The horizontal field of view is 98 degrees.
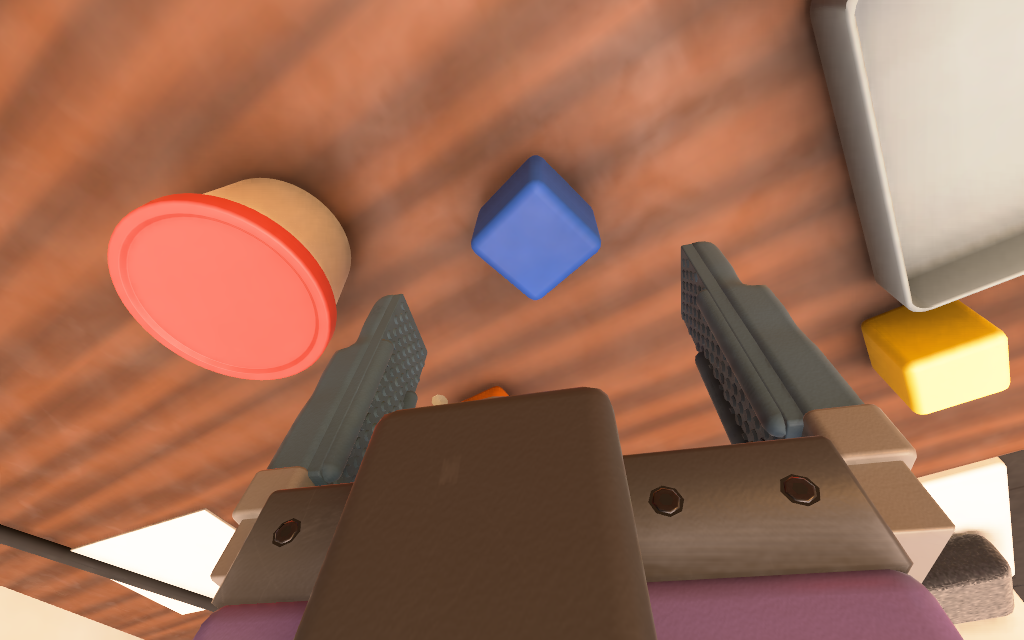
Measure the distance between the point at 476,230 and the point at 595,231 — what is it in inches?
2.08

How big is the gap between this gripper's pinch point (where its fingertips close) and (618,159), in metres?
0.099

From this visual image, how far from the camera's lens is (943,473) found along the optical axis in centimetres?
77.5

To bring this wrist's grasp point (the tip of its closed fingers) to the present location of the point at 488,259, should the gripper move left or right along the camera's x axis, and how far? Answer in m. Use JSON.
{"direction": "left", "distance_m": 0.021}

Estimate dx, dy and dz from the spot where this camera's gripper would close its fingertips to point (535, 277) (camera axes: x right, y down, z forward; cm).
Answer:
(0.0, -1.3, 4.4)

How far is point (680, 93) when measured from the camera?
19.5 cm

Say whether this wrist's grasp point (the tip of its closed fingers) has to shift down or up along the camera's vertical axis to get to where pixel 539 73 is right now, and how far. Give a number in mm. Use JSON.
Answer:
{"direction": "up", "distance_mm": 101}

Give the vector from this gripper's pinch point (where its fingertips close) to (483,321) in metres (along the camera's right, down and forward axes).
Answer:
(-0.028, 0.007, 0.114)

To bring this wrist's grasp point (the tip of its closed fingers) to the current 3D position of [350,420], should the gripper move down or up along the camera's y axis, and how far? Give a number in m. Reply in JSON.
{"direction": "down", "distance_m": 0.031}

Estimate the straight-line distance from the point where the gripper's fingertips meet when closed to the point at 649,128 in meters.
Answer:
0.108

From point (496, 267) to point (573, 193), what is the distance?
0.171ft

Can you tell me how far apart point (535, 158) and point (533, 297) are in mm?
64

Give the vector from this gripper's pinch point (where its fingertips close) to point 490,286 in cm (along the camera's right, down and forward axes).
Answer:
(-2.3, -1.4, 10.0)

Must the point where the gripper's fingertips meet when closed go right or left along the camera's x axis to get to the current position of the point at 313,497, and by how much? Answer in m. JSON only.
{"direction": "left", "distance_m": 0.046}

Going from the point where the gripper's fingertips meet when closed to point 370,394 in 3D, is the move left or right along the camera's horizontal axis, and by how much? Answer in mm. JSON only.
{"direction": "left", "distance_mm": 48}

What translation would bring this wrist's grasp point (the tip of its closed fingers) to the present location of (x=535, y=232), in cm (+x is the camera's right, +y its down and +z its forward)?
(-0.1, -3.1, 3.1)

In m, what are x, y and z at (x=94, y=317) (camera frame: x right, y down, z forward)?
(-0.267, -0.002, 0.284)

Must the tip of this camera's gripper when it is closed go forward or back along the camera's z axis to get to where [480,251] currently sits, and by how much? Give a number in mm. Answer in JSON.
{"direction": "forward", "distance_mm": 38}

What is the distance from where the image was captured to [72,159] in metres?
0.224

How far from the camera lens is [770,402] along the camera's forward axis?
86 mm
